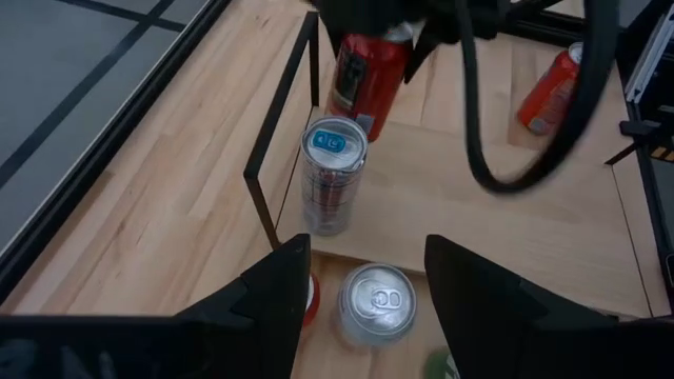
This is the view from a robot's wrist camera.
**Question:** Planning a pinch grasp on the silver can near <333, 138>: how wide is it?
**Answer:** 47 mm.

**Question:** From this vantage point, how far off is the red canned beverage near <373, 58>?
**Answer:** 289 mm.

